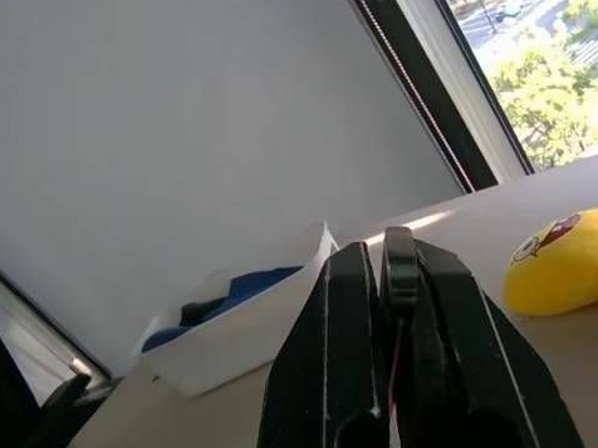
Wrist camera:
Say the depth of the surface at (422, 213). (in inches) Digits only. 26.7
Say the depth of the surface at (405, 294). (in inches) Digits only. 2.7
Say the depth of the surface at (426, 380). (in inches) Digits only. 2.4
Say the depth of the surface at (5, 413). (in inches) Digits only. 40.0
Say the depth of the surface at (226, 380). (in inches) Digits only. 21.7
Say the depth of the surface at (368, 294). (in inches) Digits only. 2.9
